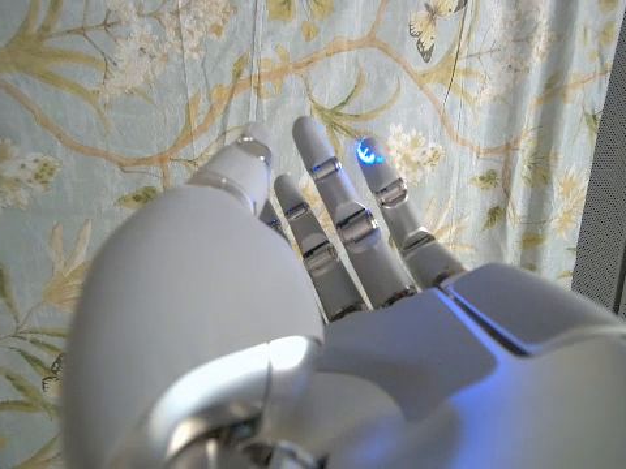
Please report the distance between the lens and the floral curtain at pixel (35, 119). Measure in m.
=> Approximately 0.29 m.
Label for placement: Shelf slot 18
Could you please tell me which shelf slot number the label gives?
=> The label gives shelf slot 18.
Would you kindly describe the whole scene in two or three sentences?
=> A pale robotic hand with metallic finger joints reaches into view, seen from the wrist. Behind it hangs a light blue-green fabric printed with branches, leaves, pale blossoms and butterflies. A grey, perforated-looking surface is visible along the right edge.
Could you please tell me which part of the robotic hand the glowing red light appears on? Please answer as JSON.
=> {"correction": "The glowing light is blue, not red", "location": "near the tip of the rightmost finger"}
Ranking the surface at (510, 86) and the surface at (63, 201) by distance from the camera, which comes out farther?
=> The surface at (510, 86).
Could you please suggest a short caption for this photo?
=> Robotic hand before patterned fabric
